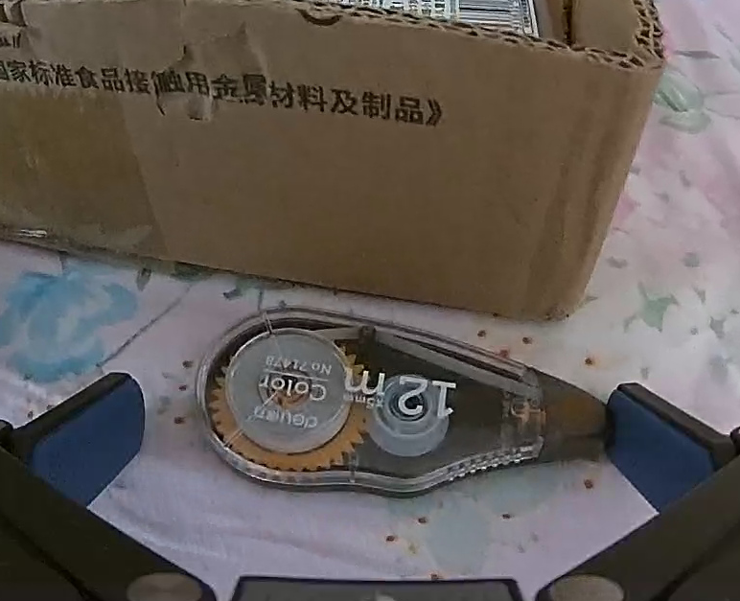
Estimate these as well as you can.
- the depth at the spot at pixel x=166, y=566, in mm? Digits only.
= 63
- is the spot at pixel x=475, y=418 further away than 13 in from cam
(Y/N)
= N.
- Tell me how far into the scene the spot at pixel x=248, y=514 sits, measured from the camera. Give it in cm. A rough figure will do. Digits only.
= 14
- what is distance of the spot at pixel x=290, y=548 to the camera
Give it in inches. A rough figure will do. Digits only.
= 5
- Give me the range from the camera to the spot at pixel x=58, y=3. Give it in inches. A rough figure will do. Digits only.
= 4
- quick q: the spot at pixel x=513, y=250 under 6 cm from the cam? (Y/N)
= N.
